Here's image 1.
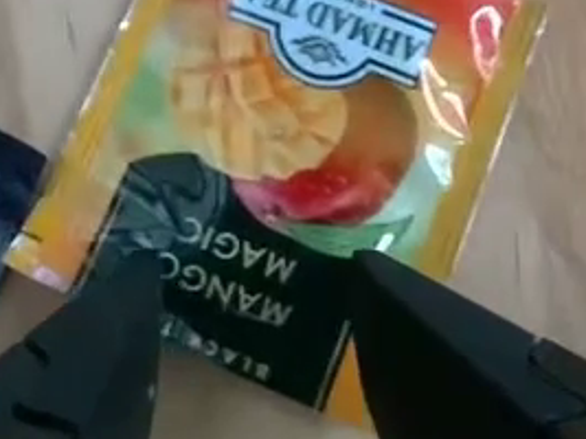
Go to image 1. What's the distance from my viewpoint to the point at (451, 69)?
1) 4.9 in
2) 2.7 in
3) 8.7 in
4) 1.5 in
1)
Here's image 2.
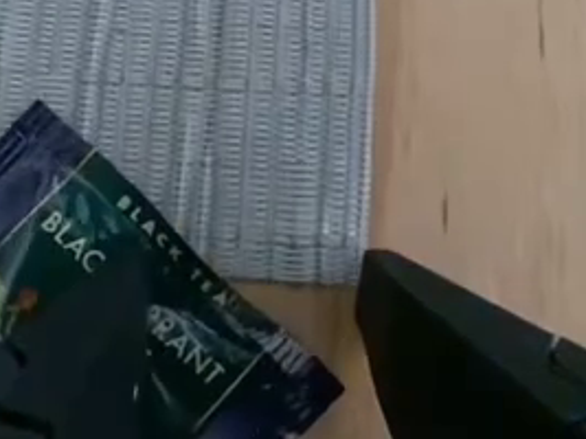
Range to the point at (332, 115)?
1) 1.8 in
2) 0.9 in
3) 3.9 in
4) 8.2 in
3)
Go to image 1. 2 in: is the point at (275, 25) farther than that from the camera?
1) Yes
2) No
1)
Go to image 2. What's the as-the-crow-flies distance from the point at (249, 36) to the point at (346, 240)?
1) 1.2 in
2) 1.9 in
1)
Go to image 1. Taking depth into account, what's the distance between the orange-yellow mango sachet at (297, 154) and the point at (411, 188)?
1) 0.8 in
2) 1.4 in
1)
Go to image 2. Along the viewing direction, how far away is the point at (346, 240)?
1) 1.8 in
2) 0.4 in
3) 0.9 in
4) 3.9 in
4)
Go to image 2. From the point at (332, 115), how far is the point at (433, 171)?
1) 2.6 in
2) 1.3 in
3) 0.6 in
3)
